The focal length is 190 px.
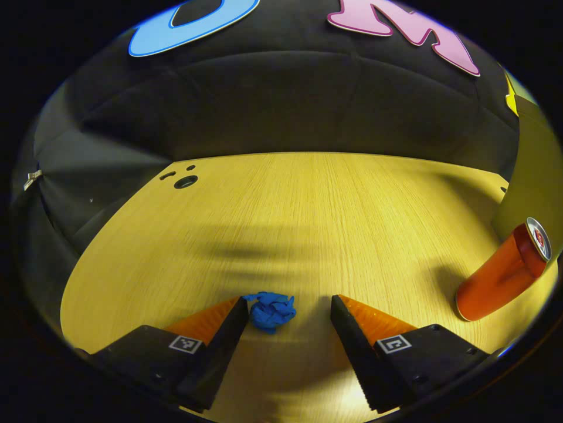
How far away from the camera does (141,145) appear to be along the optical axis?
0.379 metres

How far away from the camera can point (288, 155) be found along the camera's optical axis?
422mm

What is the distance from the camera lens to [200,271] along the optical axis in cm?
18.5

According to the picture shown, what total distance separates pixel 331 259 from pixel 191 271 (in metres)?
0.153

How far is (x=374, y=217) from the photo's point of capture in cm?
23.1

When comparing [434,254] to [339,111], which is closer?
[434,254]

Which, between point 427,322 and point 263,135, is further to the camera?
point 263,135

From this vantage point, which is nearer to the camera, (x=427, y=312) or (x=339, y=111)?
(x=427, y=312)

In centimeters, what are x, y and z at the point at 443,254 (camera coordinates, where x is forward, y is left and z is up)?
(16.2, -19.7, -5.8)

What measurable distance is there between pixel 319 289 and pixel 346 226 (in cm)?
9.9

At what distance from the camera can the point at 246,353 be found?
11.0 cm

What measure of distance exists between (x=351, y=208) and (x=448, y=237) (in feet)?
0.508

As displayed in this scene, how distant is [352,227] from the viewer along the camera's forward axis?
0.726ft

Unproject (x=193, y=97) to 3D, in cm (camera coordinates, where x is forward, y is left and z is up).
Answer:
(28.7, 18.4, 26.2)

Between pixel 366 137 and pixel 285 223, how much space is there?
286mm

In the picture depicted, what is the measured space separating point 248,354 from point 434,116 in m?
0.524

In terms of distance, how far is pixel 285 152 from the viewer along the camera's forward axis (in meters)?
0.423

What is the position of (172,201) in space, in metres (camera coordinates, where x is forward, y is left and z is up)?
(0.311, 0.204, 0.023)

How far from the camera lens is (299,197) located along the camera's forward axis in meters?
0.281

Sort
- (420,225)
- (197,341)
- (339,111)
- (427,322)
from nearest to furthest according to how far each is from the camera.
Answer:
(197,341) → (427,322) → (420,225) → (339,111)

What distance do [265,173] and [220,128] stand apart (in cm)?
16.2

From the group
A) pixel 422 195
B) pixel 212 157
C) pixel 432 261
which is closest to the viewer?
pixel 432 261

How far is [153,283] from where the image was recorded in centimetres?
16.9
